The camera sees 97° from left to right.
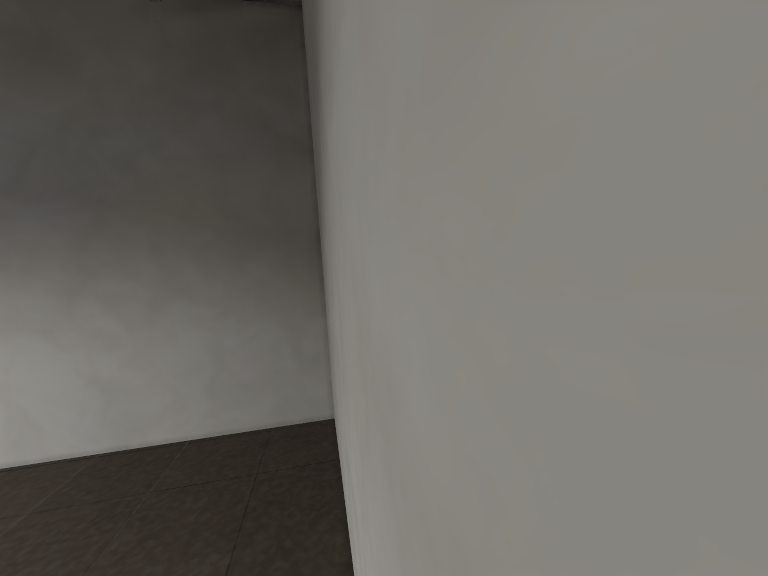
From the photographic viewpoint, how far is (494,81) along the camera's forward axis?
102 mm

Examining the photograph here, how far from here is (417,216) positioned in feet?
0.613

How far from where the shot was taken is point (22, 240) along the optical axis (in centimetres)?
254.5

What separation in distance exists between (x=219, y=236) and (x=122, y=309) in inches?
36.97

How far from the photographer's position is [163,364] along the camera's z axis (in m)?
2.759

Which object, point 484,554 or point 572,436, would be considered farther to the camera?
point 484,554

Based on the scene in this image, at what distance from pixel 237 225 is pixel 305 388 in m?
1.519

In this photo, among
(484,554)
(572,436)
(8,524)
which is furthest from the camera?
(8,524)

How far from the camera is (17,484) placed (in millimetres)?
2328

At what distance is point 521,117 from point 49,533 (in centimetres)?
287.9

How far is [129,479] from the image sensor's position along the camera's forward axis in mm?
2292

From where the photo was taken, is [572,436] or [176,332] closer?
[572,436]

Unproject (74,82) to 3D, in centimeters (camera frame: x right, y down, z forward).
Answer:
(-236.3, -156.9, 257.9)

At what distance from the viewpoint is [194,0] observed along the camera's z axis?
2722 mm

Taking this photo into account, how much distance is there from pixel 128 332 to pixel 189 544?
68.81 inches

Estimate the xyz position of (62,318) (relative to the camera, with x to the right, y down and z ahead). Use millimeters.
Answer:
(-2484, 236, 2611)

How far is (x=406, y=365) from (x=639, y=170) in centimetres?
19.6

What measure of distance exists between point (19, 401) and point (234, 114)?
2778 mm

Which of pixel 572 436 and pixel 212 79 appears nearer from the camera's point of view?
pixel 572 436

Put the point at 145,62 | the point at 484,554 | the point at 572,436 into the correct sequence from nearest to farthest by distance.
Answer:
the point at 572,436, the point at 484,554, the point at 145,62

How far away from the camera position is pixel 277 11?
2847 millimetres

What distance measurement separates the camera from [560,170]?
0.256 ft

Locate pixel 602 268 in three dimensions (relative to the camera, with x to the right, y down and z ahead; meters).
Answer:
(0.044, -0.004, 0.069)
